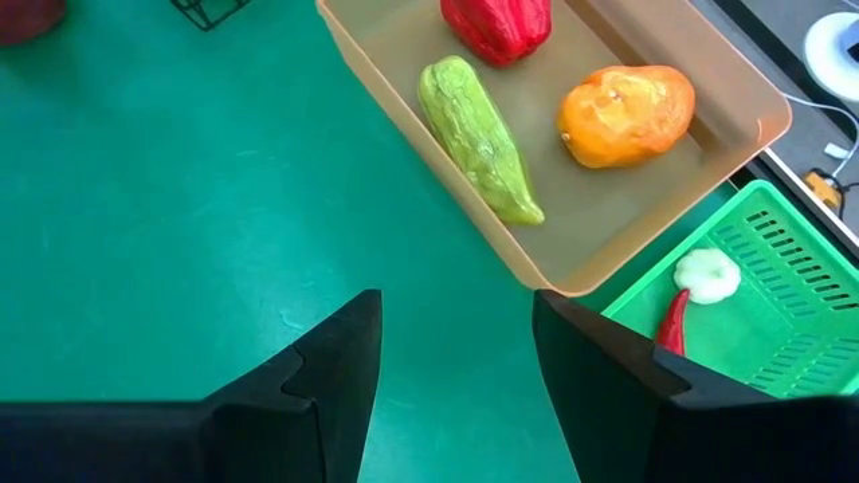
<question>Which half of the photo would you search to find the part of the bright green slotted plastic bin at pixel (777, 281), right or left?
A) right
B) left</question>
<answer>A</answer>
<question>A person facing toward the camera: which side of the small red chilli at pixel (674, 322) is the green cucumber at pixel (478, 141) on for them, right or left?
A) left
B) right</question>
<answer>B</answer>
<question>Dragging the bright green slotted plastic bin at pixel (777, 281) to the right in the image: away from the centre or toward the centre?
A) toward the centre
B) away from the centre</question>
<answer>B</answer>
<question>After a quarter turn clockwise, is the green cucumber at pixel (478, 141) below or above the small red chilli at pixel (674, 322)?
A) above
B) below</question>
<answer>A</answer>
